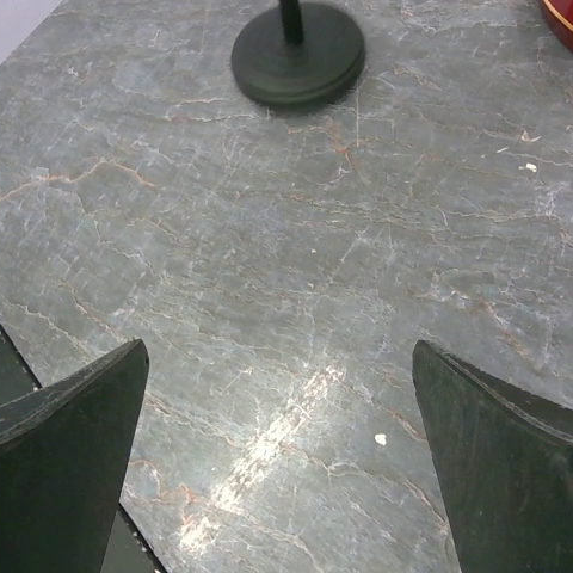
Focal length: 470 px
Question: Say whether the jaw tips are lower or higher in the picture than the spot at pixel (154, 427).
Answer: Higher.

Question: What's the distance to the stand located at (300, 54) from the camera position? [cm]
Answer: 38.2 centimeters.

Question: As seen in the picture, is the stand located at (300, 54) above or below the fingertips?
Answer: Above.

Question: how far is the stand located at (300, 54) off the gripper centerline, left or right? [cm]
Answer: Right by 1.6 centimeters.

